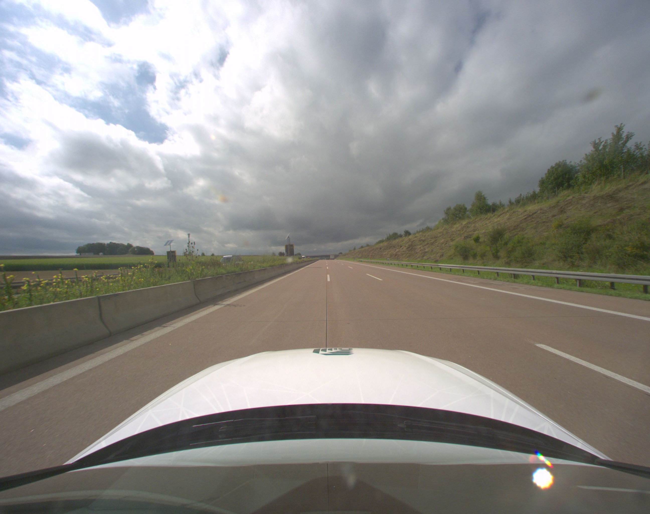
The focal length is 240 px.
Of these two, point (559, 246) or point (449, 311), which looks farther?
point (559, 246)

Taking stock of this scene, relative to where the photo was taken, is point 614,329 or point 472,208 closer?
point 614,329

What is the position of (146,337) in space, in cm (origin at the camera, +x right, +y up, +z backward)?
(-357, -158, -473)

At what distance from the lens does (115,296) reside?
5404mm

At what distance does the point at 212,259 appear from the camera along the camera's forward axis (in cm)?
1203

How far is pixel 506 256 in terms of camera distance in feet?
65.7

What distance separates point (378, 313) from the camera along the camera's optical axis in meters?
6.51

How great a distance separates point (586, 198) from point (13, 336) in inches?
1304

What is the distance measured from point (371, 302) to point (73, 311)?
7.13 m

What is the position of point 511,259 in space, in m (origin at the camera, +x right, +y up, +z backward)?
(14.94, -0.33, -19.97)

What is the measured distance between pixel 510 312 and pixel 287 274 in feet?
59.9

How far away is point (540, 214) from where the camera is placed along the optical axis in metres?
24.7

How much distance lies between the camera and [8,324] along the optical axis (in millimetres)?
3567

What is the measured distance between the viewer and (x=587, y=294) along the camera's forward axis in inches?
352

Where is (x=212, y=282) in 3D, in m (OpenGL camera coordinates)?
(-4.75, -1.09, -9.83)

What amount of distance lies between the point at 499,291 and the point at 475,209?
141ft

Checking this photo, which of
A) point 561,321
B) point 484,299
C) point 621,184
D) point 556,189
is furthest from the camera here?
point 556,189

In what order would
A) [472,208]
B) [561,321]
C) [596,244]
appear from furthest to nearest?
1. [472,208]
2. [596,244]
3. [561,321]

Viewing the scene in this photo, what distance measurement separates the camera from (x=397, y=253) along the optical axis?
58.6 meters

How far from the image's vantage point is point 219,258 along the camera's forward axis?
13.3m

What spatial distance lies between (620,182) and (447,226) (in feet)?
95.9

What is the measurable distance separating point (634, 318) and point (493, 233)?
2112 cm

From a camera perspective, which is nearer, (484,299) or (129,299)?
(129,299)
